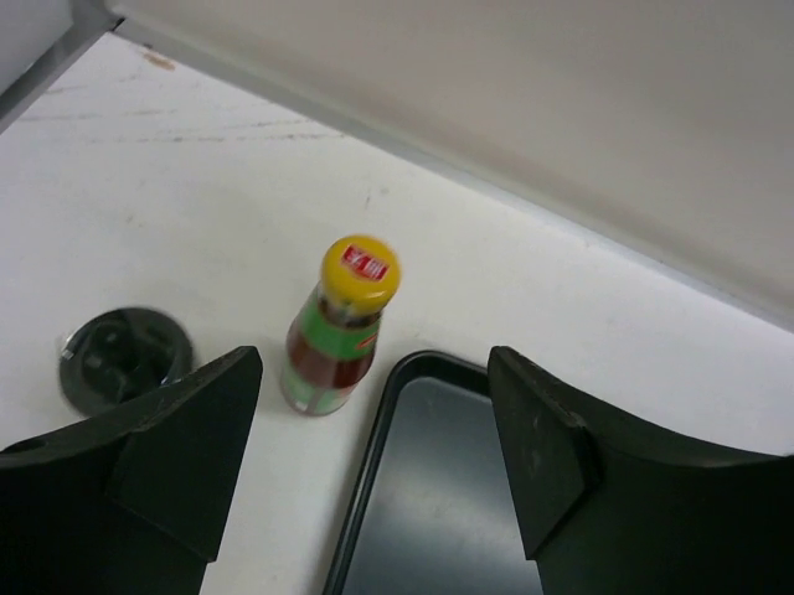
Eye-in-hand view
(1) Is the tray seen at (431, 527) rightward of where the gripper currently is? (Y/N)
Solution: Y
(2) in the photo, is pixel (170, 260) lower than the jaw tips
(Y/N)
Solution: N
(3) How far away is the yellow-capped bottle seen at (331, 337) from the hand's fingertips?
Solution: About 85 millimeters
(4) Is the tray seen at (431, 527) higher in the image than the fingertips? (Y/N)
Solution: N
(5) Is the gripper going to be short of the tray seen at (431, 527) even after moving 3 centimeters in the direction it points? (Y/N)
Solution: N
